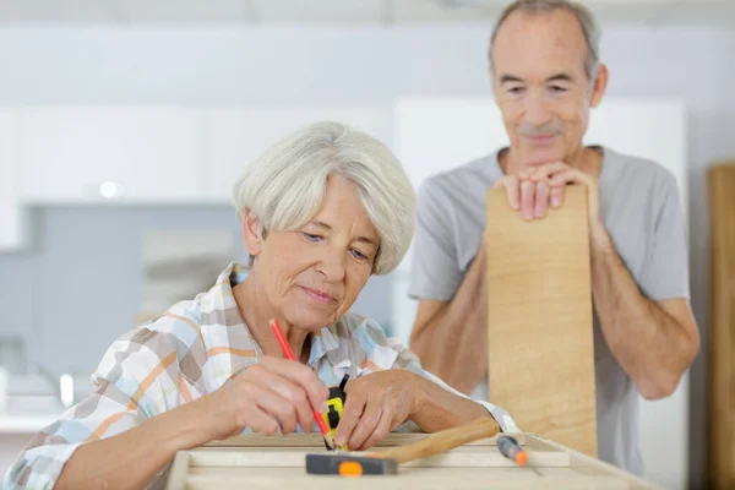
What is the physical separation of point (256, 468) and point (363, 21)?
13.5 ft

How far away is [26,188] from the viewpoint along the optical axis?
14.5 feet

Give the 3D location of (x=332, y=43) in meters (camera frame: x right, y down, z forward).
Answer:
(-0.18, -1.02, 4.92)

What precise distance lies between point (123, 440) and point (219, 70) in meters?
4.01

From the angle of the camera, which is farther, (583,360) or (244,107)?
(244,107)

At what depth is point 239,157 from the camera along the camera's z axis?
175 inches

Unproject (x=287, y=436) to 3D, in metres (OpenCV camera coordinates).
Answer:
(-0.10, 0.23, 1.17)

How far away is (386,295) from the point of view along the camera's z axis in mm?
4809

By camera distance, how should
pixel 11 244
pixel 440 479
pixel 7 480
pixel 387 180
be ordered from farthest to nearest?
pixel 11 244 → pixel 387 180 → pixel 7 480 → pixel 440 479

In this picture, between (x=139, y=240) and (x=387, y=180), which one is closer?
(x=387, y=180)

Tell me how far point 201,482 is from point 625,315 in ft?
3.18

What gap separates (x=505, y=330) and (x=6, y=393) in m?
2.87

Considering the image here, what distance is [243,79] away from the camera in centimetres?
493

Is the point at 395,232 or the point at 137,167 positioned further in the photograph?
the point at 137,167

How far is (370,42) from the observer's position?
4.93 meters

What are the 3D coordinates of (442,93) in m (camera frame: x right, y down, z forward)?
(0.38, -0.77, 4.93)

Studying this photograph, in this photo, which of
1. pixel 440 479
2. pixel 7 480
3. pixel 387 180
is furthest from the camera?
pixel 387 180

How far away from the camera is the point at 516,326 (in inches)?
61.6

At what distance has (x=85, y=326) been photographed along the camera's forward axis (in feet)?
15.7

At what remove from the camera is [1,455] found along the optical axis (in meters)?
3.79

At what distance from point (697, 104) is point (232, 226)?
244cm

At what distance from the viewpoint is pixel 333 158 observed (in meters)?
1.37

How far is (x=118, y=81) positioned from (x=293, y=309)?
3.82 meters
